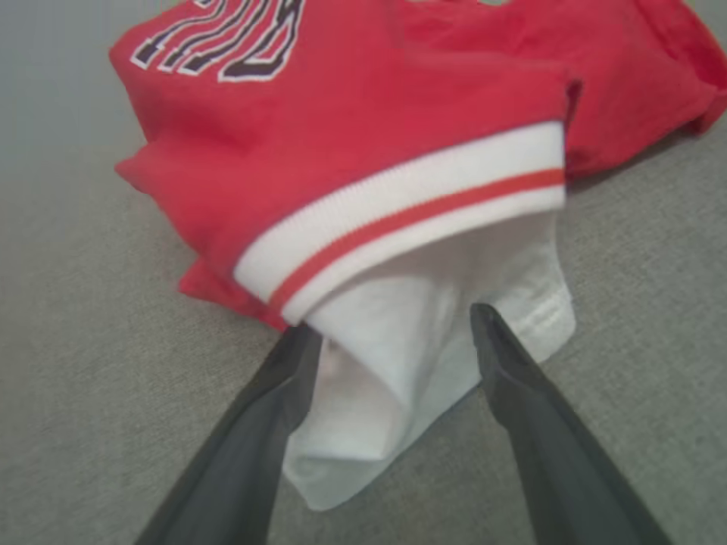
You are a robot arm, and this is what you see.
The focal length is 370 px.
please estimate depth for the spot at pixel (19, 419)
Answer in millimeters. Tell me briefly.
Along the camera's viewing axis, the spot at pixel (19, 419) is 144 mm out.
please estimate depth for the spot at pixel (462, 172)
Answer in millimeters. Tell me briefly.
Along the camera's viewing axis, the spot at pixel (462, 172) is 71 mm out.
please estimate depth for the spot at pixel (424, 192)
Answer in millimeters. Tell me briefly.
Along the camera's viewing axis, the spot at pixel (424, 192) is 71 mm out.
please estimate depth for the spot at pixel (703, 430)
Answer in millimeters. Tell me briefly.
Along the camera's viewing axis, the spot at pixel (703, 430) is 96 mm out.
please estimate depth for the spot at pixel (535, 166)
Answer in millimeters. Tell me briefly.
Along the camera's viewing axis, the spot at pixel (535, 166) is 72 mm out.
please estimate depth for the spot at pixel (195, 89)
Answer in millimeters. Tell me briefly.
Along the camera's viewing axis, the spot at pixel (195, 89) is 123 mm out.
